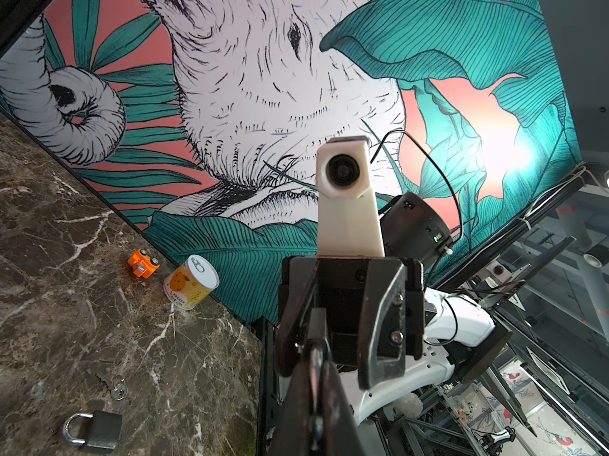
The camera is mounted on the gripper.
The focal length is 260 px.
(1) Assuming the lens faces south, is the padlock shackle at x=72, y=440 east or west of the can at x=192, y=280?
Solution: east
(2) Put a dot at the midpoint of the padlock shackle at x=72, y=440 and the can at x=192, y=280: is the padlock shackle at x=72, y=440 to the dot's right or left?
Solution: left
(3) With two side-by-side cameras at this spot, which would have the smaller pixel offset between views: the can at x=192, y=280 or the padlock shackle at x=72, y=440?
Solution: the can
